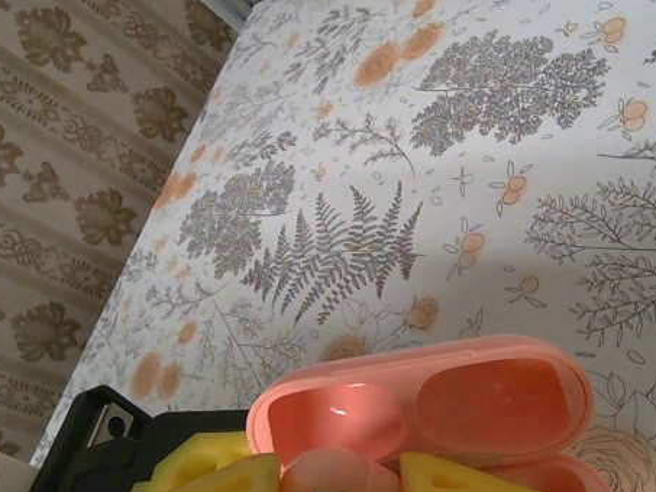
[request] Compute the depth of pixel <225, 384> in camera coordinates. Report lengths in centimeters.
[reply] 37.8cm.
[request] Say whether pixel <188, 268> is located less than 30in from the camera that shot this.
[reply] Yes.
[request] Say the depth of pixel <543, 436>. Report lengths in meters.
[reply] 0.093m.
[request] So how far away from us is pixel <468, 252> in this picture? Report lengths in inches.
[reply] 11.3in.
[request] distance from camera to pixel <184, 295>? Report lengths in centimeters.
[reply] 47.2cm.
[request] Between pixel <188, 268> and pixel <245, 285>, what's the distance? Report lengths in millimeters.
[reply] 96mm.
